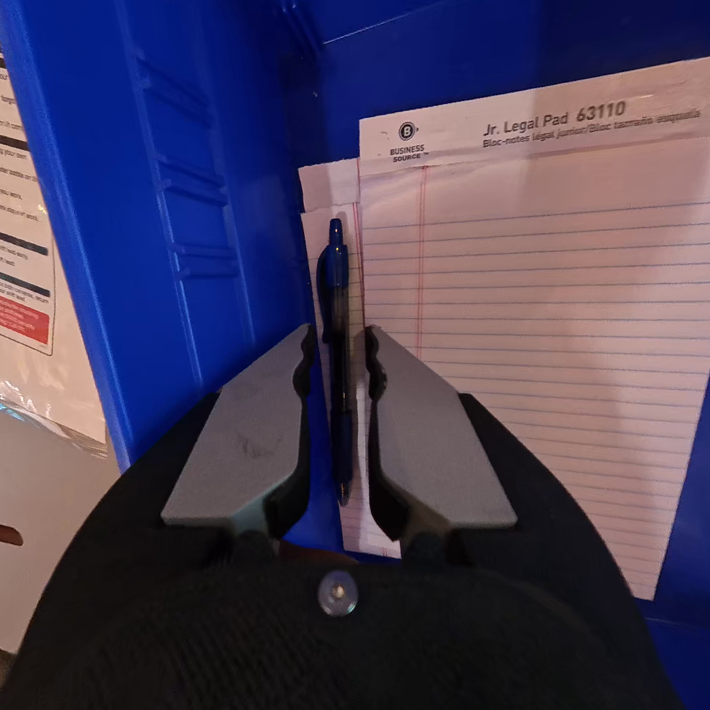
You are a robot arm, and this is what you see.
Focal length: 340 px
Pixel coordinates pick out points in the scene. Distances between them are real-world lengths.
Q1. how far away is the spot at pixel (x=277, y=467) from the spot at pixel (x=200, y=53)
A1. 12.4cm.

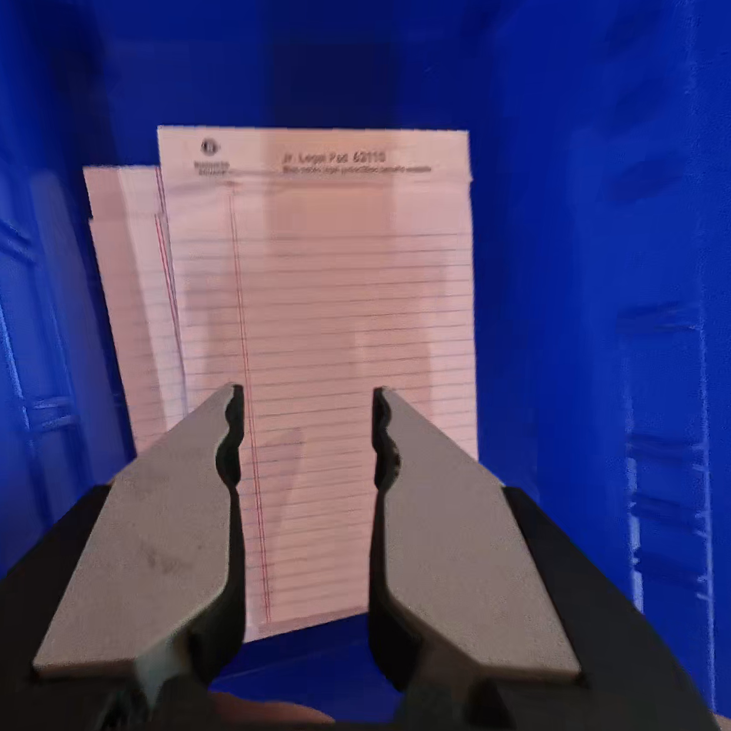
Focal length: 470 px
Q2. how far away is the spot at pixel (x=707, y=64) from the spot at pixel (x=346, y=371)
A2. 14.5cm.

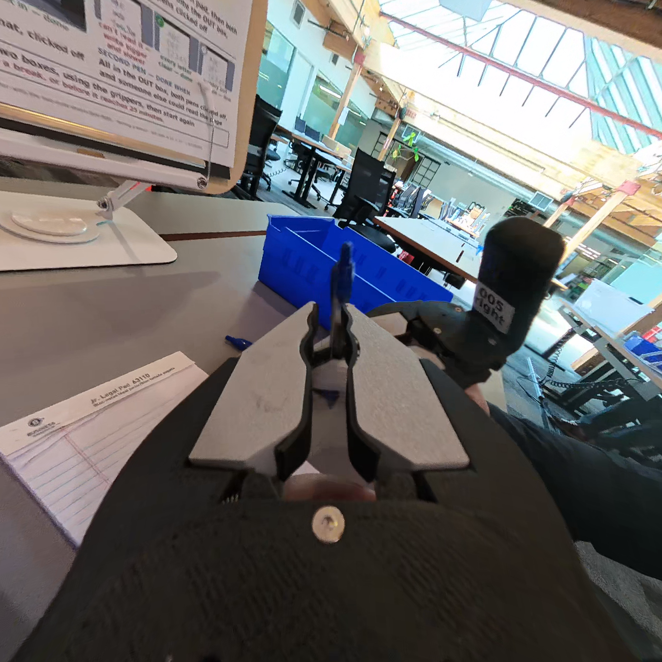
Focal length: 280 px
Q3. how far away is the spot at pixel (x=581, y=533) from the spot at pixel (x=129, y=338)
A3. 53.4cm.

